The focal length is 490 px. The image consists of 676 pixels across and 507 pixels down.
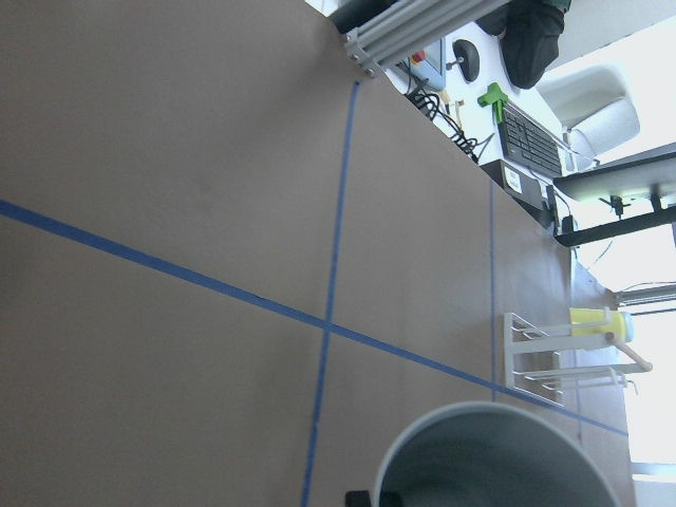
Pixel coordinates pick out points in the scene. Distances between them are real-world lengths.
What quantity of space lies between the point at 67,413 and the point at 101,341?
52 millimetres

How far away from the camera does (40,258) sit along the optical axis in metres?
0.34

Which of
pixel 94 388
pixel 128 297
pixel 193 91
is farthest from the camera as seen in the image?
pixel 193 91

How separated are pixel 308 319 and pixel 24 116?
0.29 metres

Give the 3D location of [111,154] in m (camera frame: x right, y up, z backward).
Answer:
(-0.180, 0.081, -0.389)

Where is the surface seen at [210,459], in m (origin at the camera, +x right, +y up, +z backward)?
(-0.101, -0.161, -0.389)

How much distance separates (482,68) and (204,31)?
3.159ft

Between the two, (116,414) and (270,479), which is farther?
(270,479)

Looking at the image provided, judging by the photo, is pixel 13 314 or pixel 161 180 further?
pixel 161 180

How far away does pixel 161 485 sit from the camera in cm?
35.7

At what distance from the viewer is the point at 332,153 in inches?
23.13

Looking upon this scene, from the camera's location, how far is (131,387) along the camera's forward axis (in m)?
0.36

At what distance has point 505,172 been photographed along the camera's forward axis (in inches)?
41.40

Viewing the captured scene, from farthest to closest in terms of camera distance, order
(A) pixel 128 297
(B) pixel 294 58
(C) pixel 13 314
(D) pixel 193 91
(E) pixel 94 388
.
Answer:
(B) pixel 294 58 > (D) pixel 193 91 > (A) pixel 128 297 > (E) pixel 94 388 > (C) pixel 13 314

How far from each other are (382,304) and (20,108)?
0.41m

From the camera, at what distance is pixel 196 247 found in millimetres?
426

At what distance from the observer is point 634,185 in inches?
43.66

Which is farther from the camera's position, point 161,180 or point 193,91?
point 193,91

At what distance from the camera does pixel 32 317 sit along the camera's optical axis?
1.061ft

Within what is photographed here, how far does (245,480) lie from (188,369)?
105 mm

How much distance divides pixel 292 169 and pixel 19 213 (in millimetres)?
268

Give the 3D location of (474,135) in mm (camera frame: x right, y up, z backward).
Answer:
(314, 278, -1132)

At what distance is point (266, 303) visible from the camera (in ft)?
1.52
